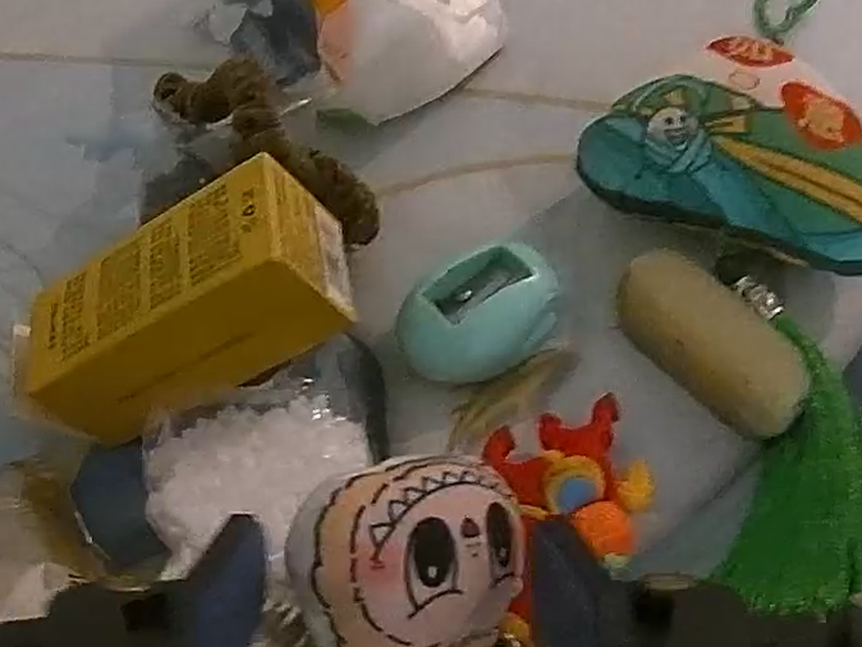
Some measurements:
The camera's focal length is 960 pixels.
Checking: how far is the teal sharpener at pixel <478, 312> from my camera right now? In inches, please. around 8.4in
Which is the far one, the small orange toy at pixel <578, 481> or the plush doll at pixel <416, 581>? the small orange toy
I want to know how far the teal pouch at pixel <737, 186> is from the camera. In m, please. around 0.217m
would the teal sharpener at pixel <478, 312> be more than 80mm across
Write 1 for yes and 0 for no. 0
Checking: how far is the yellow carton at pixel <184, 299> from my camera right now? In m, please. around 0.190m
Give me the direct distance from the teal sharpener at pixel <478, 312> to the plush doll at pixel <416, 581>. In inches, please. around 3.5in
